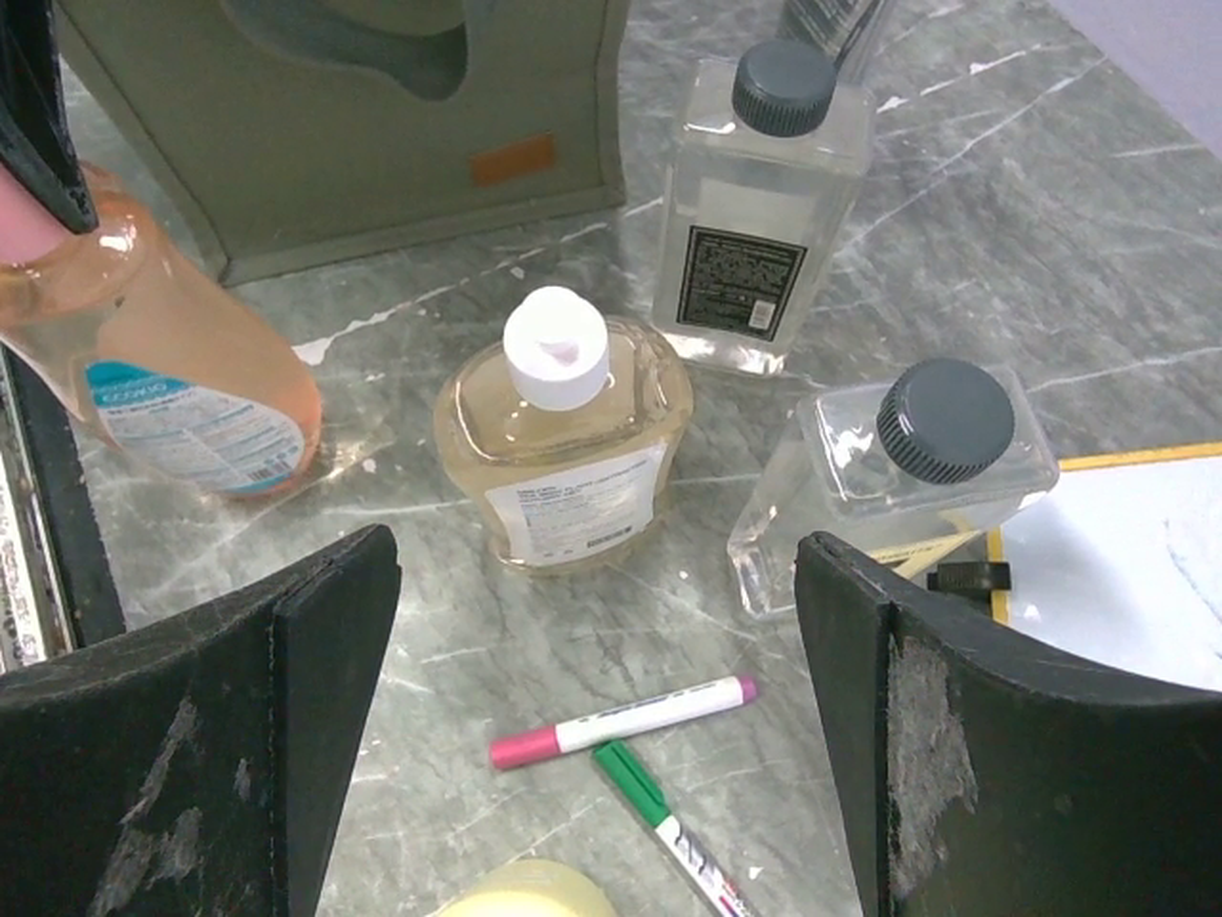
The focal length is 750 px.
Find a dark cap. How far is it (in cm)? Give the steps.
Location: (944, 415)
Edges: (900, 467), (990, 376)
Apparent size = √((990 − 900)² + (467 − 376)²) = 128 px
True size ≈ 3.7 cm
Depth = focal length × true size ÷ apparent size = 750 × 3.7 ÷ 128 = 21.7 cm
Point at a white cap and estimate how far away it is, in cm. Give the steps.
Location: (558, 348)
Edges: (555, 287), (555, 409)
Apparent size = 409 − 287 = 122 px
True size ≈ 3.6 cm
Depth = focal length × true size ÷ apparent size = 750 × 3.6 ÷ 122 = 22.1 cm
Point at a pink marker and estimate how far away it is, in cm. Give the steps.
Location: (545, 744)
Edges: (490, 757), (754, 686)
Apparent size = √((754 − 490)² + (757 − 686)²) = 273 px
True size ≈ 12.3 cm
Depth = focal length × true size ÷ apparent size = 750 × 12.3 ÷ 273 = 33.8 cm
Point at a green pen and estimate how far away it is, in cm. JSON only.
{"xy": [613, 755], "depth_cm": 33.0}
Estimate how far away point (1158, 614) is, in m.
0.310
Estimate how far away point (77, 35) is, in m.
0.304
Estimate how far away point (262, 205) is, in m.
0.406
